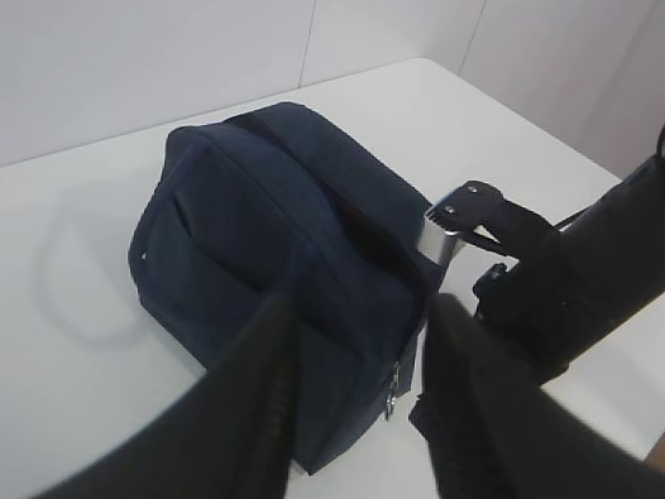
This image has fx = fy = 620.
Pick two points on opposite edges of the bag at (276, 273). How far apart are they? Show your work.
Actual span ~ 20.6 cm
Endpoints: (194, 355), (384, 167)
Apparent span = sqrt((384 - 194)**2 + (355 - 167)**2) = 267 px
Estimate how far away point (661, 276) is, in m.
0.357
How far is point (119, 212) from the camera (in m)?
0.601
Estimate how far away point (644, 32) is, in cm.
143.5
